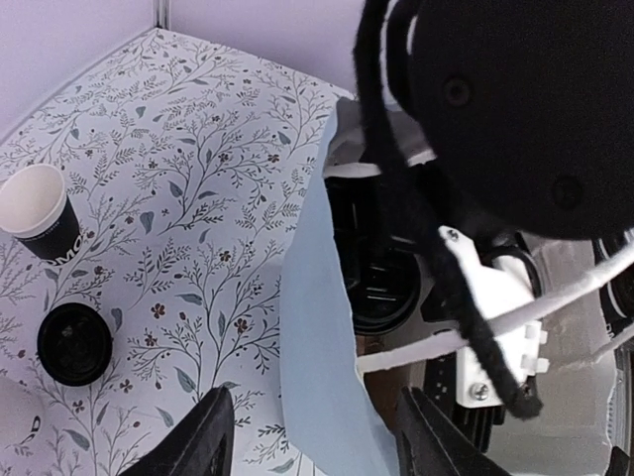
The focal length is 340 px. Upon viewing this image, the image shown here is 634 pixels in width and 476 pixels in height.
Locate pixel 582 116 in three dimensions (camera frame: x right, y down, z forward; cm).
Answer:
(4.3, -1.9, 4.0)

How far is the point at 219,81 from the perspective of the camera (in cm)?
57.6

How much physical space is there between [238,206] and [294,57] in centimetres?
42.3

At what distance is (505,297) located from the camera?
0.129 m

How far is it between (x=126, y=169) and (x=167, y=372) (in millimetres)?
290

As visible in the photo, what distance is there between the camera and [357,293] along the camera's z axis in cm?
25.9

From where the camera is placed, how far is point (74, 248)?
0.326m

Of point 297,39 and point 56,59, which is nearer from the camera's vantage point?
point 56,59

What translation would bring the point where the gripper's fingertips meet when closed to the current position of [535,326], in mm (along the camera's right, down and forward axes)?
(96, -11, 28)

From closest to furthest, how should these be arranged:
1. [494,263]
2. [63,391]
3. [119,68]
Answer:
1. [494,263]
2. [63,391]
3. [119,68]

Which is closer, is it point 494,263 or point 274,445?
point 494,263

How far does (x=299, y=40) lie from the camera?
25.18 inches

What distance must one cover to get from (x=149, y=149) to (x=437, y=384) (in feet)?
1.592

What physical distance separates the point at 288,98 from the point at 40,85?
48.9 cm

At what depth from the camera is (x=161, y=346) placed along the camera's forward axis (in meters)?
0.326

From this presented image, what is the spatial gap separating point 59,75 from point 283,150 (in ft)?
1.599

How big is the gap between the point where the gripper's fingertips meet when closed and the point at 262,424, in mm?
267

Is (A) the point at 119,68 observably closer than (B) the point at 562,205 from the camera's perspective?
No

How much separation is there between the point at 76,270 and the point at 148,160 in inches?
7.53

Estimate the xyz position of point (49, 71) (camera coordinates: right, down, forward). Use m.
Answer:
(-0.501, -0.305, 0.451)

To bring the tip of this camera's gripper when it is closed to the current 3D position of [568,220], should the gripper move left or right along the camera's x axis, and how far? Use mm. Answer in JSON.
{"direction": "right", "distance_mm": 45}

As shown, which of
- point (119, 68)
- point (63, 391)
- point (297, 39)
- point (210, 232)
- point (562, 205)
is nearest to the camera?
point (562, 205)

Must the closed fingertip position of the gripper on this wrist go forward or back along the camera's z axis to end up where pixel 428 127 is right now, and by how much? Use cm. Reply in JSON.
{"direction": "back", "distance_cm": 3.4}

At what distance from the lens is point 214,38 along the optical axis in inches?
27.22

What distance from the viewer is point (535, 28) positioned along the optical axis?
3.9 centimetres

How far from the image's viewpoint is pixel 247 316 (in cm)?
36.8

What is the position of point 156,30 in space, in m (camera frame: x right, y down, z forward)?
(-0.374, -0.480, 0.640)
